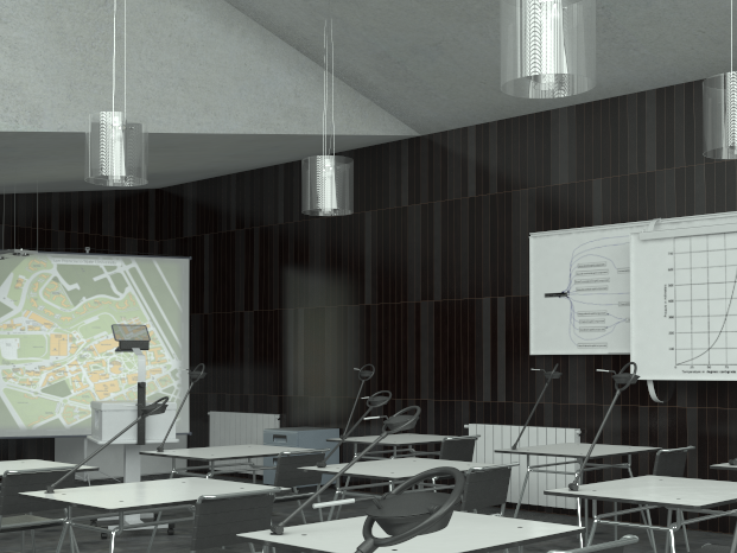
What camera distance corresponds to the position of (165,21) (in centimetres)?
763

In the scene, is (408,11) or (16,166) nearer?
(408,11)

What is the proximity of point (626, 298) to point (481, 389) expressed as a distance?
5.13 ft

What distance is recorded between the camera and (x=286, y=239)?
35.1 ft

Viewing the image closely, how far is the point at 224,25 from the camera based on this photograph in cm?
802

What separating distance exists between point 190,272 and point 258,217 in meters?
1.26

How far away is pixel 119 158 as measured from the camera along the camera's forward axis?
19.5ft

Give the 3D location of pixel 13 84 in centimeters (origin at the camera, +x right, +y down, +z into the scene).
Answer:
(-224, -121, 672)

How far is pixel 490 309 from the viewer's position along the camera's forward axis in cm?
884

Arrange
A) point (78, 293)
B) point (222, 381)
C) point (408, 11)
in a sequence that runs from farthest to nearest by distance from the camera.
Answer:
1. point (222, 381)
2. point (78, 293)
3. point (408, 11)

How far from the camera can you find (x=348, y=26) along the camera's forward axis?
8.05 meters

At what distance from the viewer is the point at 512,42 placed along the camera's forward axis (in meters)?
4.02

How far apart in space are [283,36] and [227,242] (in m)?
3.46

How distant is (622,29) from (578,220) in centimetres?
160

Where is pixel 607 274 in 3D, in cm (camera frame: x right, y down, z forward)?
(182, -1, 805)

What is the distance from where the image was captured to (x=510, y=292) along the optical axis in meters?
8.72

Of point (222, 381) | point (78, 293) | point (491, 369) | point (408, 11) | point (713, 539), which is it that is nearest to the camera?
point (713, 539)

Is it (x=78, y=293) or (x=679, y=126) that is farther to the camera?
(x=78, y=293)

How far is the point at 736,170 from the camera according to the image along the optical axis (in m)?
7.47

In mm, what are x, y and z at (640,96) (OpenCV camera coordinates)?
(2056, -1355, 8062)

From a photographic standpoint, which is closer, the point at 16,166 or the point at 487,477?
the point at 487,477

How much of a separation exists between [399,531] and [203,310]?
10464mm

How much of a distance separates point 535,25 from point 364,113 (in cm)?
515
